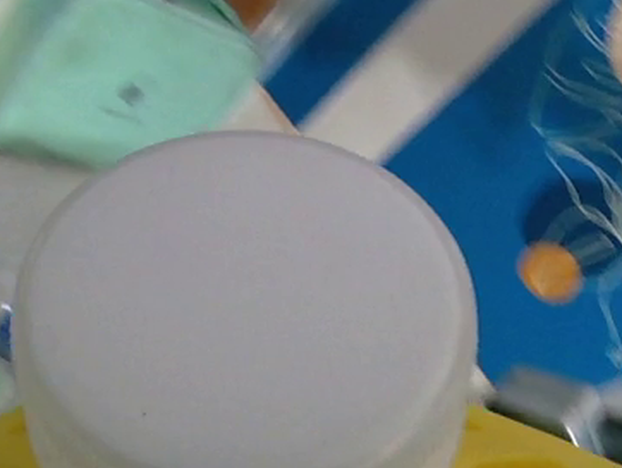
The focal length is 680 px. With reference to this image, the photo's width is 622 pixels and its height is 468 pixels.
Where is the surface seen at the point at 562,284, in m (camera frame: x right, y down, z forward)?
(0.272, 0.053, 0.775)

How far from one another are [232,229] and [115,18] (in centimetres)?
59.9

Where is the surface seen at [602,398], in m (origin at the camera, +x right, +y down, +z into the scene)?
(0.110, 0.062, 0.276)

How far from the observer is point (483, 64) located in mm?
802

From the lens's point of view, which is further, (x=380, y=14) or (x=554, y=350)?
(x=380, y=14)

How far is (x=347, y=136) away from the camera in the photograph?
891 mm

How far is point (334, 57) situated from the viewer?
894 millimetres

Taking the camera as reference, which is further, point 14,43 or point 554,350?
point 554,350

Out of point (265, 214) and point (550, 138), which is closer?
point (265, 214)

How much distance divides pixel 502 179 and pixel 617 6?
8.55 inches

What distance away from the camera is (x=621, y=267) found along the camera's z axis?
2.447 feet

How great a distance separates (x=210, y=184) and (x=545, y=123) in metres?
0.768

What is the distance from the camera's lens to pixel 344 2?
882mm

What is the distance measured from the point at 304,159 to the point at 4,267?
58.0 cm

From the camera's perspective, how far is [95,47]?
61.3cm

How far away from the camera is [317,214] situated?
0.201ft

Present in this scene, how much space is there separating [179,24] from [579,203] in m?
0.466

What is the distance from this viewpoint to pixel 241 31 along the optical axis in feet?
2.351

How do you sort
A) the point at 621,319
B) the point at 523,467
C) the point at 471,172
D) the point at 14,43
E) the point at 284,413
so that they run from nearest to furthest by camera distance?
the point at 284,413 < the point at 523,467 < the point at 14,43 < the point at 621,319 < the point at 471,172

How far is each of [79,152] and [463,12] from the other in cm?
47.7

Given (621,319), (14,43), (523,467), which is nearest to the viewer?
(523,467)

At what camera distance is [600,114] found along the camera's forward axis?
29.32 inches

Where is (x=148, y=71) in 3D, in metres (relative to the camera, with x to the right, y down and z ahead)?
(-0.166, -0.166, 0.670)
